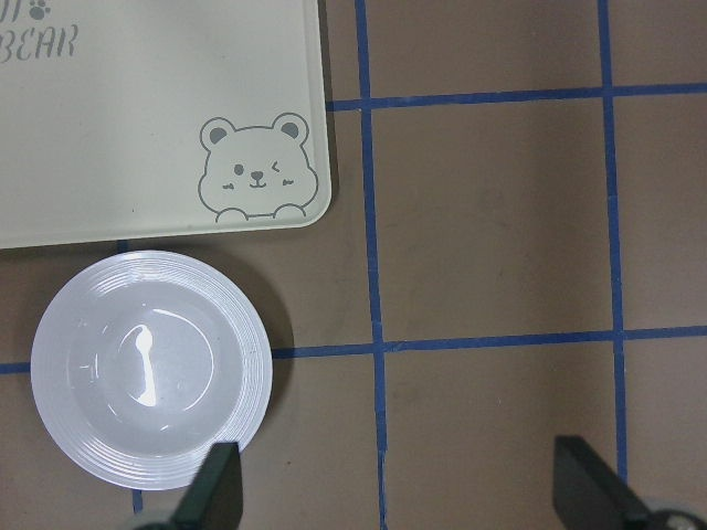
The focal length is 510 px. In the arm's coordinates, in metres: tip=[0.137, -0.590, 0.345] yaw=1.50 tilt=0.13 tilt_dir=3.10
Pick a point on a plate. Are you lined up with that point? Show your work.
Plate: at (152, 361)
Where the gripper would land: (371, 336)
Gap right in the image ≈ -0.213 m
Gap up in the image ≈ -0.020 m
Image right, in the arm's axes = (cos(yaw), sin(yaw)) = (cos(1.50), sin(1.50)) = (0.071, 0.997)
Image up, in the arm's axes = (-sin(yaw), cos(yaw)) = (-0.997, 0.071)
Move = gap right × image right + gap up × image up = -0.213 × (0.071, 0.997) + (-0.020) × (-0.997, 0.071) = (0.005, -0.214) m
New position = tip + move = (0.137, -0.590) + (0.005, -0.214) = (0.142, -0.804) m
Length of the move = √(0.005² + (-0.214)²) = 0.214 m
Lined up (within 0.02 m)? 0.214 ≥ 0.02, so no
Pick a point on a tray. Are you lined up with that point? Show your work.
Tray: at (158, 116)
Where the gripper would land: (371, 336)
Gap right in the image ≈ -0.202 m
Gap up in the image ≈ 0.216 m
Image right, in the arm's axes = (cos(yaw), sin(yaw)) = (cos(1.50), sin(1.50)) = (0.071, 0.997)
Image up, in the arm's axes = (-sin(yaw), cos(yaw)) = (-0.997, 0.071)
Move = gap right × image right + gap up × image up = -0.202 × (0.071, 0.997) + 0.216 × (-0.997, 0.071) = (-0.230, -0.186) m
New position = tip + move = (0.137, -0.590) + (-0.230, -0.186) = (-0.093, -0.776) m
Length of the move = √((-0.230)² + (-0.186)²) = 0.296 m
Lined up (within 0.02 m)? 0.296 ≥ 0.02, so no
